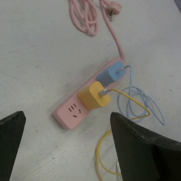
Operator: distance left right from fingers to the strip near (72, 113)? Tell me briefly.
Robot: Should be 4mm right.
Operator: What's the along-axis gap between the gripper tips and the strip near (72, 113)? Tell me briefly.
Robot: 75mm more.
